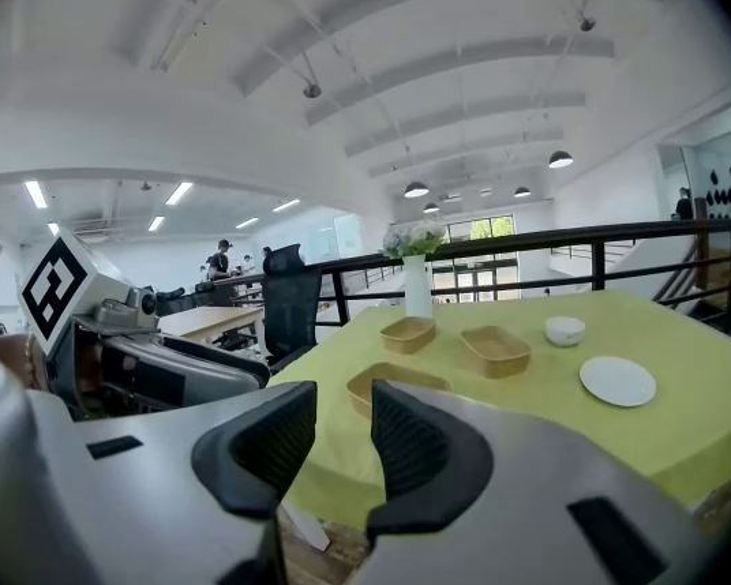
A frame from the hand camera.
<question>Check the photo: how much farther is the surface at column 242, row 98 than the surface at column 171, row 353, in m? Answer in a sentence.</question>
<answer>It's 1.80 m farther away.</answer>
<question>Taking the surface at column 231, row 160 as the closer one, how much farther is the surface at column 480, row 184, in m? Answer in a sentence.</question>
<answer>The surface at column 480, row 184 is farther by 3.30 m.</answer>
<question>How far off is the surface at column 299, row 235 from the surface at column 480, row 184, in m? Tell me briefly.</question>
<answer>Roughly 5.62 m.</answer>
